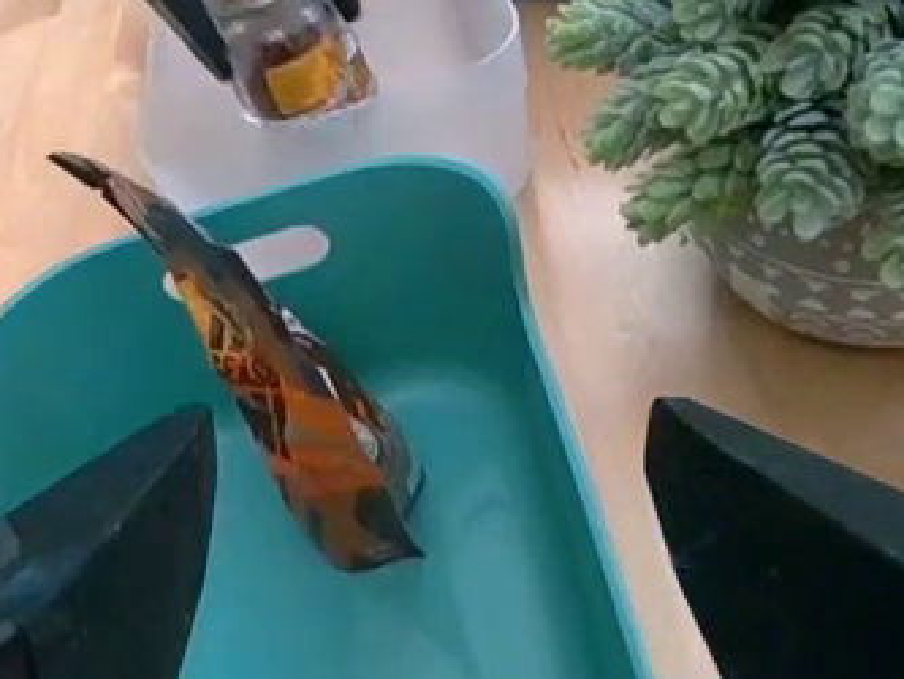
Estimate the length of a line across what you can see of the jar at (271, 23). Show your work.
True size ≈ 3.5 cm
Edges: (224, 40), (329, 3)
Apparent size = √((329 − 224)² + (40 − 3)²) = 111 px
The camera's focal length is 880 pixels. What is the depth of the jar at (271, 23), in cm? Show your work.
Distance = focal length × true size / apparent size = 880 × 3.5 / 111 = 27.7 cm
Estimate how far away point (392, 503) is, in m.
0.215
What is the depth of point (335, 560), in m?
0.235
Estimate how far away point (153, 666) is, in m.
0.081
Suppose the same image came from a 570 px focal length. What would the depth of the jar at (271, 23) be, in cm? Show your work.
Distance = focal length × true size / apparent size = 570 × 3.5 / 111 = 18.0 cm
